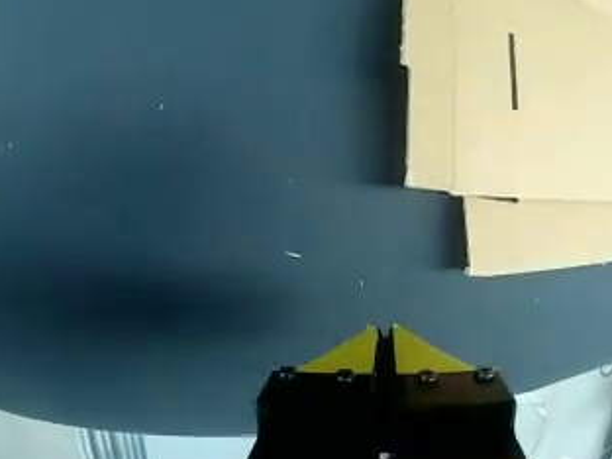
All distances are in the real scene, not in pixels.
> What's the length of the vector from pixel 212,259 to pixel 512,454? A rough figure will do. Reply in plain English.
My estimate is 13 centimeters.
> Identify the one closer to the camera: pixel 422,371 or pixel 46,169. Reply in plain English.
Pixel 422,371, it seems.
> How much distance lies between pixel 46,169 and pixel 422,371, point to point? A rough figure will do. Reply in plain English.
They're about 15 centimeters apart.
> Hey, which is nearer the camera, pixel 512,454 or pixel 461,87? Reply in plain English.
That's pixel 512,454.
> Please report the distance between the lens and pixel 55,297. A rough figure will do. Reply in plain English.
Depth: 15 centimeters.
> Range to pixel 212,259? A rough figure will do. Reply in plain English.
About 16 centimeters.
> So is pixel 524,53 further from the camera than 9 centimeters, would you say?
yes
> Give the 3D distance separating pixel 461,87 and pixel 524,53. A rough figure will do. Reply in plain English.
Best guess: 5 centimeters.
